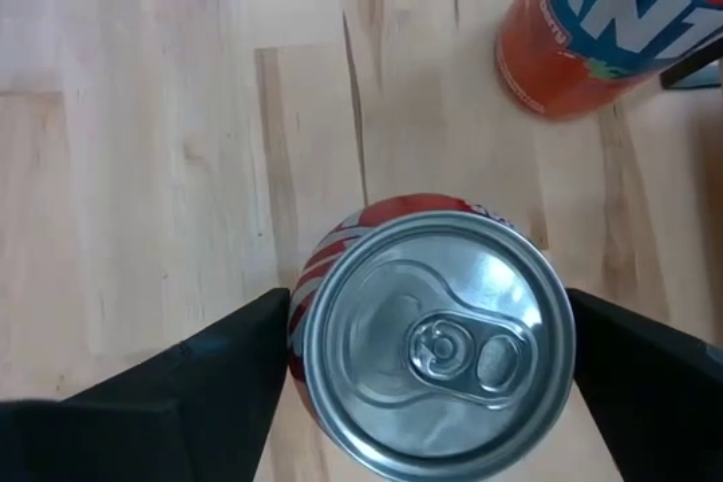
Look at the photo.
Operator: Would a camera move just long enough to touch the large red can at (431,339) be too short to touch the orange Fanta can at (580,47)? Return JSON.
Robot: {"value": "yes"}
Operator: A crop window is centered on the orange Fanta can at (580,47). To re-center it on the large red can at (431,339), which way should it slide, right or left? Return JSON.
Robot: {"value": "left"}
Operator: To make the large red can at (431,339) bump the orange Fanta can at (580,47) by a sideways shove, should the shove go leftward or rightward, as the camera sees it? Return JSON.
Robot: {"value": "rightward"}
